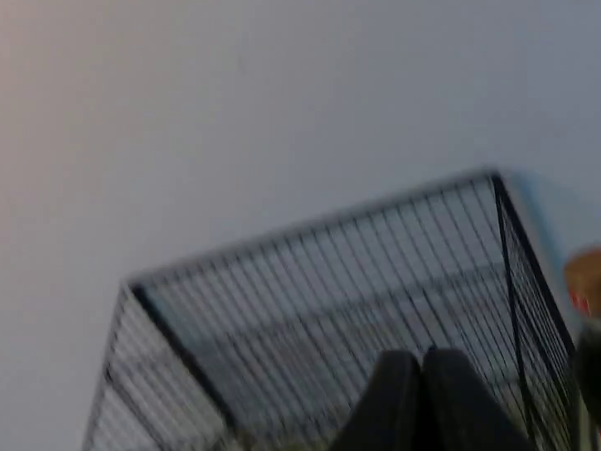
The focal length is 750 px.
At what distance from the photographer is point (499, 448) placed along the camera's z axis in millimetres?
83

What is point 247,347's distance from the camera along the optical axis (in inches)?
28.62

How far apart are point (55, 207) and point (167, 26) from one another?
0.696 feet

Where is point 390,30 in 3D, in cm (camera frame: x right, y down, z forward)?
(6.5, -14.1, 53.5)

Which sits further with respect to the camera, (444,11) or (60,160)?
(60,160)

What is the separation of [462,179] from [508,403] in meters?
0.23

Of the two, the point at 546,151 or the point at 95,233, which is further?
the point at 95,233

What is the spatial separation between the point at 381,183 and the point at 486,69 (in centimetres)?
12.7

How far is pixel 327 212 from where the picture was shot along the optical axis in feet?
2.06

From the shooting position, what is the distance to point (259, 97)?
1.934 ft

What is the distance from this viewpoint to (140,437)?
2.708 ft

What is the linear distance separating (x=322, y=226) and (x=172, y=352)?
0.717 feet

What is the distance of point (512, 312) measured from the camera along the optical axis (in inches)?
23.02

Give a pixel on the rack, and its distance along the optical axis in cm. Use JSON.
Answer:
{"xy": [349, 289], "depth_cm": 66.5}

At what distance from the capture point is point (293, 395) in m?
0.74

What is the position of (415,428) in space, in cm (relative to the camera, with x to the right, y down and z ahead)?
(1.4, 2.5, 9.2)

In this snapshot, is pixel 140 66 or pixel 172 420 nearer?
pixel 140 66

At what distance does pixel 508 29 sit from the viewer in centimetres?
51.1
